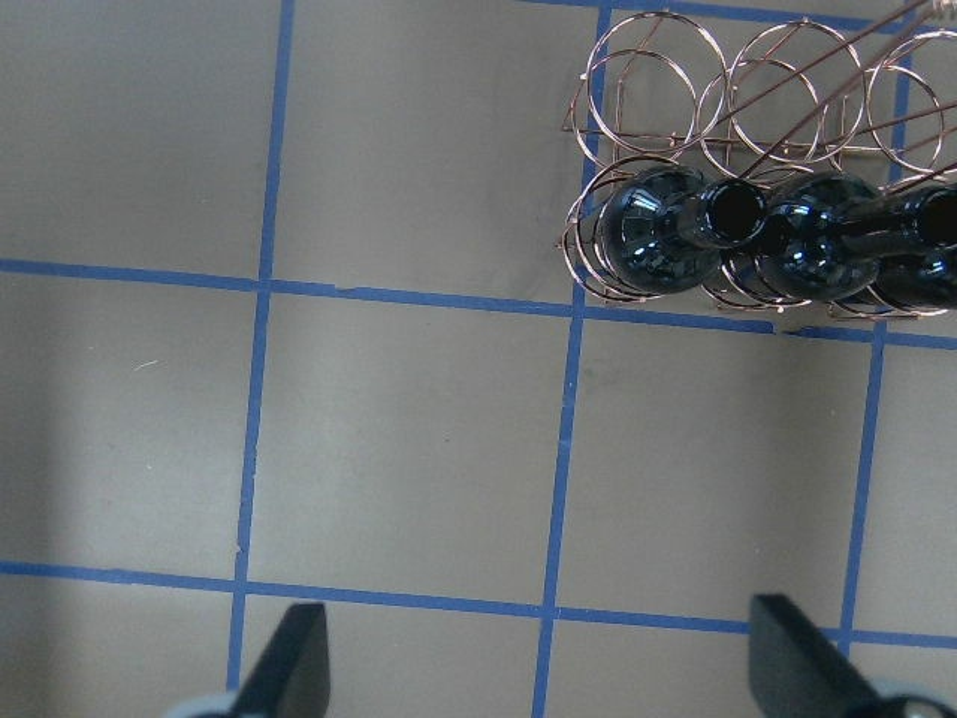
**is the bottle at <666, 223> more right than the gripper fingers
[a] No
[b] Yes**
b

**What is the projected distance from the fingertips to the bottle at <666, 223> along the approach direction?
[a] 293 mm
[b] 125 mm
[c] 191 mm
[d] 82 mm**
c

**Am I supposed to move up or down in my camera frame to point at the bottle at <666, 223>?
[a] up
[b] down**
a

